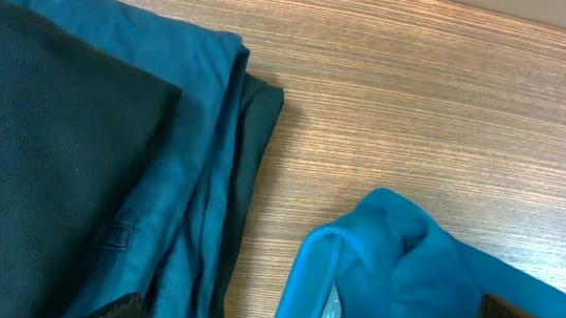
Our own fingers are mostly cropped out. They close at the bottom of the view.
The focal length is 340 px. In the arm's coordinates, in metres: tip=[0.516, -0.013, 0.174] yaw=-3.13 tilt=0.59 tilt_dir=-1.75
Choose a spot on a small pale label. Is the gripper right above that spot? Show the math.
Small pale label: pixel (330, 316)
Spot straight below the gripper: (284, 258)
Offset right in the image ≈ 0.037 m
Offset up in the image ≈ -0.045 m
Image right, in the arm's axes = (cos(yaw), sin(yaw)) = (cos(-3.13), sin(-3.13)) = (-1.000, -0.012)
Image up, in the arm's axes = (-sin(yaw), cos(yaw)) = (0.012, -1.000)
Move = offset right × image right + offset up × image up = 0.037 × (-1.000, -0.012) + (-0.045) × (0.012, -1.000) = (-0.038, 0.045) m
Target = tip + move = (0.516, -0.013) + (-0.038, 0.045) = (0.478, 0.032) m
Length of the move = √((-0.038)² + 0.045²) = 0.059 m
Lined up (within 0.02 m)? 0.059 ≥ 0.02, so no
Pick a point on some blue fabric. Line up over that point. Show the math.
Blue fabric: pixel (414, 278)
Spot straight below the gripper: (284, 258)
Offset right in the image ≈ 0.097 m
Offset up in the image ≈ -0.013 m
Image right, in the arm's axes = (cos(yaw), sin(yaw)) = (cos(-3.13), sin(-3.13)) = (-1.000, -0.012)
Image up, in the arm's axes = (-sin(yaw), cos(yaw)) = (0.012, -1.000)
Move = offset right × image right + offset up × image up = 0.097 × (-1.000, -0.012) + (-0.013) × (0.012, -1.000) = (-0.097, 0.012) m
Target = tip + move = (0.516, -0.013) + (-0.097, 0.012) = (0.419, -0.001) m
Length of the move = √((-0.097)² + 0.012²) = 0.098 m
Lined up before the move (within 0.02 m)? 0.098 ≥ 0.02, so no
